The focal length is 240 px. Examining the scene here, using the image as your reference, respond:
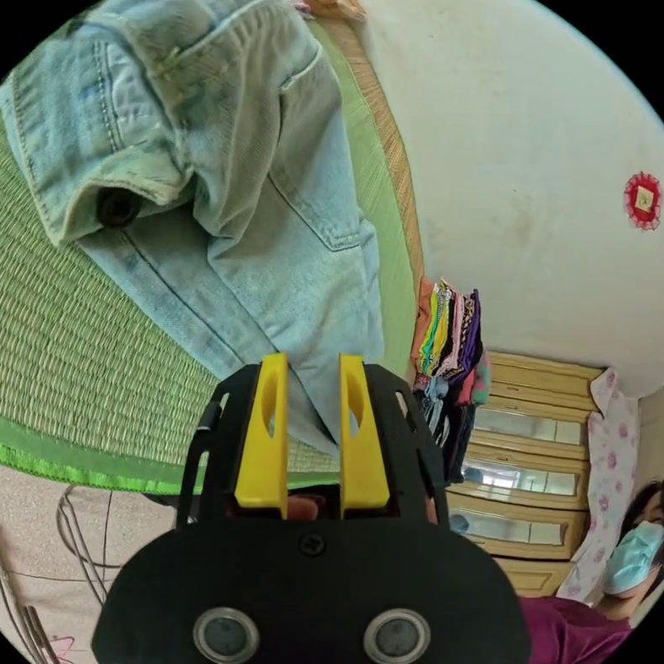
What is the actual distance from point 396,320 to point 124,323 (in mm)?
765

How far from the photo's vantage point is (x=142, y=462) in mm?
128

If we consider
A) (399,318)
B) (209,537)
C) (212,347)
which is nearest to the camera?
(209,537)

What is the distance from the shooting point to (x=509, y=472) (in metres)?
1.33

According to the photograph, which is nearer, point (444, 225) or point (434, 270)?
point (444, 225)

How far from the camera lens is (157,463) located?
13.9 centimetres

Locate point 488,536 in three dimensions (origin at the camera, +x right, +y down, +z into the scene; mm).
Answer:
(1216, 1435, 1108)

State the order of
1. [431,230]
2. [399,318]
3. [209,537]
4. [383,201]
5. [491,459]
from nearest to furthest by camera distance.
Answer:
[209,537]
[383,201]
[399,318]
[431,230]
[491,459]

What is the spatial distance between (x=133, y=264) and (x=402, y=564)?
0.20 metres

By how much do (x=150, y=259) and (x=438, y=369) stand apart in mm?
1258

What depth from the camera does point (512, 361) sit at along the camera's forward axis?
5.444ft

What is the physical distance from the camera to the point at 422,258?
1216mm

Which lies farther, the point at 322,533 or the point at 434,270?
the point at 434,270

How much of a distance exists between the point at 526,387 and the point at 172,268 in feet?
7.33

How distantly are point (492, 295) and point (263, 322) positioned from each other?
1.54m

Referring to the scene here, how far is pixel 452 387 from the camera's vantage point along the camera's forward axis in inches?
51.00

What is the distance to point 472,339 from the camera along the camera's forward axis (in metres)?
1.02

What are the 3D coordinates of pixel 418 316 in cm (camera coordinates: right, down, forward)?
(44.7, -8.8, 119.6)

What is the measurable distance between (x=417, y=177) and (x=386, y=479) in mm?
1108

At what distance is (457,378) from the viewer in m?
1.12

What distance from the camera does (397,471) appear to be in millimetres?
65

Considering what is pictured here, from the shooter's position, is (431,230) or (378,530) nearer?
(378,530)

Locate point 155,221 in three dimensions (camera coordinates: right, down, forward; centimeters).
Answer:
(-12.1, -8.3, 13.0)
